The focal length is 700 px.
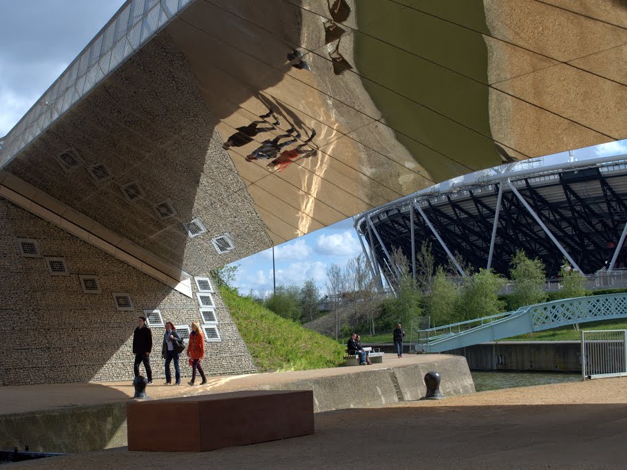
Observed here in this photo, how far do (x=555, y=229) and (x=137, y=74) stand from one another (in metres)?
48.2

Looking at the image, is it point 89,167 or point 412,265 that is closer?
point 89,167

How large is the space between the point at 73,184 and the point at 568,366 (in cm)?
2256

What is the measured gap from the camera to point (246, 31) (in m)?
9.63

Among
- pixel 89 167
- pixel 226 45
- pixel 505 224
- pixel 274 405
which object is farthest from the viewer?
pixel 505 224

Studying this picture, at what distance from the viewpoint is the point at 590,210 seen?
2024 inches

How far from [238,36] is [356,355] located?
13999 mm

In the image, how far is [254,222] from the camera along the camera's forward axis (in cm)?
1799

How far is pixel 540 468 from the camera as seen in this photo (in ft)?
18.2

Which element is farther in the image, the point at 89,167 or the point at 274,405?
the point at 89,167

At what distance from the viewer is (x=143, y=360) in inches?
598

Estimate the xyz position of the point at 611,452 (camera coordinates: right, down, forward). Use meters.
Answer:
(2.62, 1.91, 6.19)

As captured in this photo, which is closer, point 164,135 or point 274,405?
point 274,405

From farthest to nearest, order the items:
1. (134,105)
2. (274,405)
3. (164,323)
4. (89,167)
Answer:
(164,323) > (89,167) > (134,105) > (274,405)

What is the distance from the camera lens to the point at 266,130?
13.0 meters

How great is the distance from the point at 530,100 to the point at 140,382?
8082mm

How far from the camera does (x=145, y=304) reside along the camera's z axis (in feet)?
63.0

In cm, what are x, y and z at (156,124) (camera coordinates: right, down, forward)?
(-293, -206, 1302)

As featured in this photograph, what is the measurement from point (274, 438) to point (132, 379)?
10.2 metres

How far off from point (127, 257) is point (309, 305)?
167 ft

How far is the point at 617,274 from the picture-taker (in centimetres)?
4747

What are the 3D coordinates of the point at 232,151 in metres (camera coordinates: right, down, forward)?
(-1.61, -1.67, 13.97)

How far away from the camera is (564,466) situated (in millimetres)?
5604
